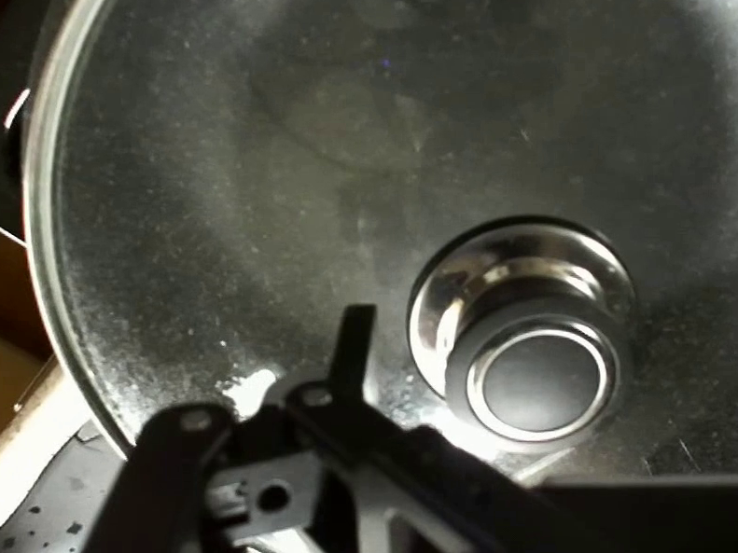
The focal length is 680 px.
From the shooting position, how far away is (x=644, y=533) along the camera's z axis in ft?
0.275

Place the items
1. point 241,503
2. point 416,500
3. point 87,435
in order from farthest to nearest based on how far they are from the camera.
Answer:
point 87,435 → point 241,503 → point 416,500

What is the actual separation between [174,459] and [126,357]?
13.3cm

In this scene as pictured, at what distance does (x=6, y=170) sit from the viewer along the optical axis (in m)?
0.258

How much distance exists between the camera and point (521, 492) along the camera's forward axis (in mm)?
84

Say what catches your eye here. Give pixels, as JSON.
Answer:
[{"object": "lid", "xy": [493, 117]}]

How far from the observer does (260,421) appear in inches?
4.68

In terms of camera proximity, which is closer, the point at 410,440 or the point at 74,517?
the point at 410,440

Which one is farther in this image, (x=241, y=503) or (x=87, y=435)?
(x=87, y=435)

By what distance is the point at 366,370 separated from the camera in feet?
0.421

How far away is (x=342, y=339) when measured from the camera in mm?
137

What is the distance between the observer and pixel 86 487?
24.8 cm

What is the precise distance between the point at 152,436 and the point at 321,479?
0.094ft

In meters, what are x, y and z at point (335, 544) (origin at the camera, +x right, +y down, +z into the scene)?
(-0.005, 0.043, 0.113)

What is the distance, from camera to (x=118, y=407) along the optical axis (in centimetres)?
22.3

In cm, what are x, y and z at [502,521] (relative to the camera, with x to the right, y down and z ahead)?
(1.5, 2.8, 7.8)
